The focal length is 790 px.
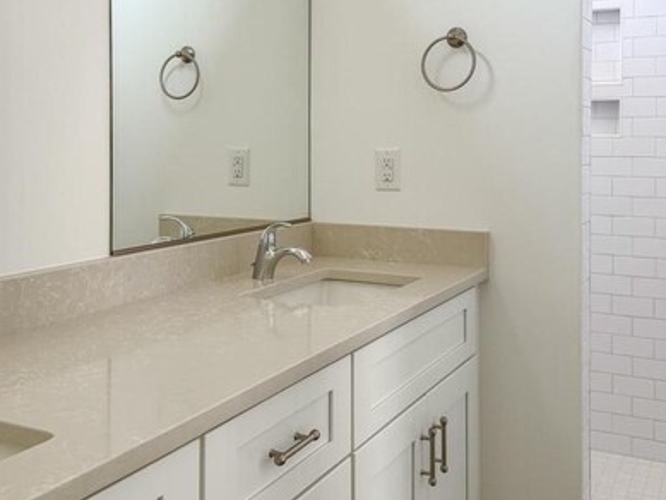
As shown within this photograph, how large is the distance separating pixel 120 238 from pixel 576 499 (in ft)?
4.47

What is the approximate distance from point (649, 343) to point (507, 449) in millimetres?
1269

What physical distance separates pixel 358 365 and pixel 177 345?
0.34 m

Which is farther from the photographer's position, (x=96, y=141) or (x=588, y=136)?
(x=588, y=136)

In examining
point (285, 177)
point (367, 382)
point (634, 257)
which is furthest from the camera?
point (634, 257)

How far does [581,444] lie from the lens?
7.01ft

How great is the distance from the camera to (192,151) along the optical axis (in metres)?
1.99

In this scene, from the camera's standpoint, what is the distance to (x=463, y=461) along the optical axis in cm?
208

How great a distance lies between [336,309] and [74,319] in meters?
0.53

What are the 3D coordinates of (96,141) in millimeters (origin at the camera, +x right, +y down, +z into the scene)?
(-498, -229, 1638)

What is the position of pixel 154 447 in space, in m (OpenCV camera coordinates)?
(-0.21, 0.23, 0.93)

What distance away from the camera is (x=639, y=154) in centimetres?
314

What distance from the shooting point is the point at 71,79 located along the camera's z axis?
5.13 ft

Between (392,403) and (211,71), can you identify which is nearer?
(392,403)

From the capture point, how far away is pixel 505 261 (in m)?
2.18

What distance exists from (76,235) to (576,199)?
4.13 ft

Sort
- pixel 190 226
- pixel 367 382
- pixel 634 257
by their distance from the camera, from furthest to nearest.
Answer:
pixel 634 257 → pixel 190 226 → pixel 367 382

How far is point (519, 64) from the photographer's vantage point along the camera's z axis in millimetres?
2113

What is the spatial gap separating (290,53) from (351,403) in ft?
4.08

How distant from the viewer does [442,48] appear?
2210mm

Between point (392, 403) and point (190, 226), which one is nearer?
point (392, 403)

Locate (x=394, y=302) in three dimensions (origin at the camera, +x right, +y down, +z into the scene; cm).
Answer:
(13, 11, 172)

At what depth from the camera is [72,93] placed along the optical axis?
157 cm
